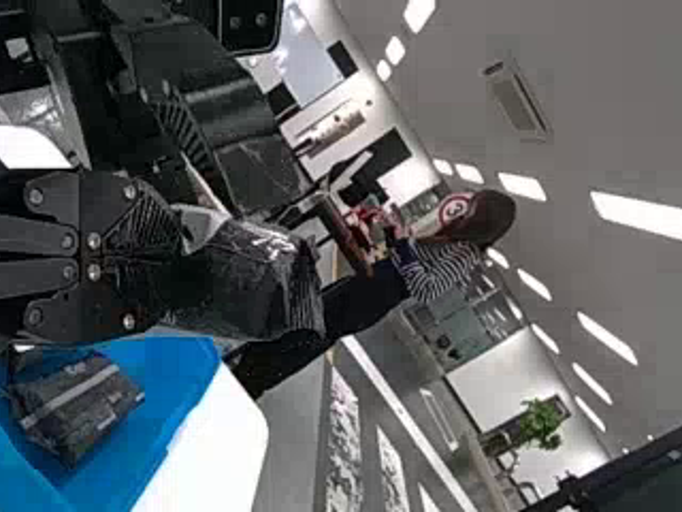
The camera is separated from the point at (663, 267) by 3.59 m.
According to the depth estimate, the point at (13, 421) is 0.39 m from the camera.
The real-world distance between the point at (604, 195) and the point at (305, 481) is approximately 3.03 m.
